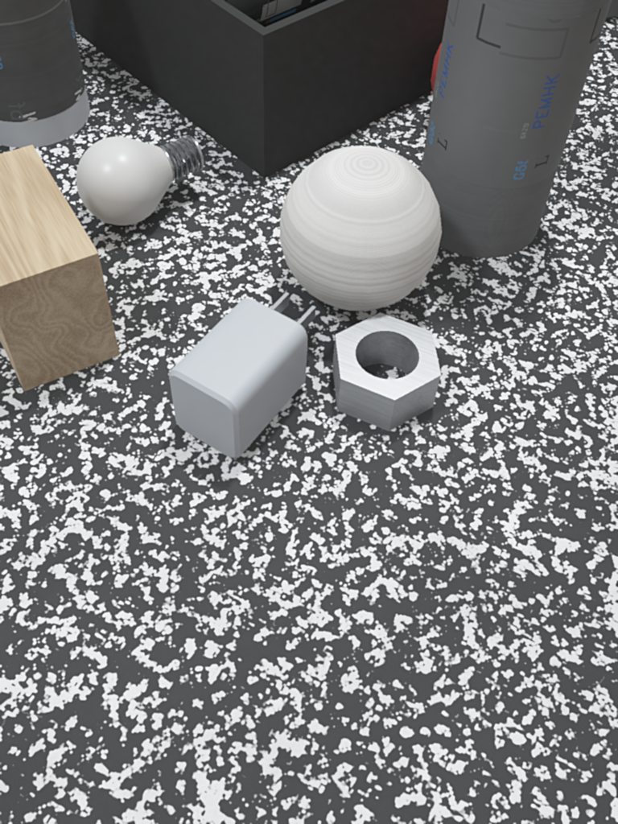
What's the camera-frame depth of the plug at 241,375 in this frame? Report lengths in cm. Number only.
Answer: 31
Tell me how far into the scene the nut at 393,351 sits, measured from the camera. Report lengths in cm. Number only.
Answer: 35
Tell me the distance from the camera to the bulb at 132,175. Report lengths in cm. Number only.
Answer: 38
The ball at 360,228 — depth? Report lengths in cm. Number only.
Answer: 33
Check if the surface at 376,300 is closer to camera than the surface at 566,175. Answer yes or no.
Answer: Yes
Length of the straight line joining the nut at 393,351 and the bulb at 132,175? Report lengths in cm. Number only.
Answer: 14
